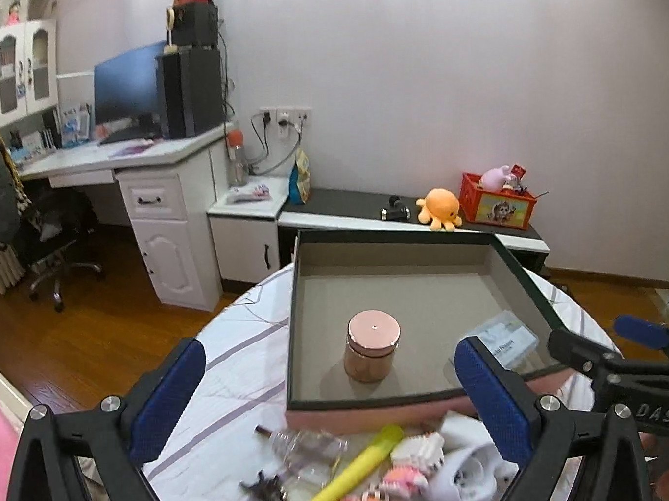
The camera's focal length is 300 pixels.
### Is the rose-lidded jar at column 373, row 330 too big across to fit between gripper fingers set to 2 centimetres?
Yes

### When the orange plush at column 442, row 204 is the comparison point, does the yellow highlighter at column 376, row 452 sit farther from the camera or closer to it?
Closer

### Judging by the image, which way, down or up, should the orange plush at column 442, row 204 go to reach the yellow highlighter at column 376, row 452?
Down

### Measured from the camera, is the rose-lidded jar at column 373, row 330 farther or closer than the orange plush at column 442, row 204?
Closer

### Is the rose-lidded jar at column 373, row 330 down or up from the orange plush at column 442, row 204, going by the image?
Down

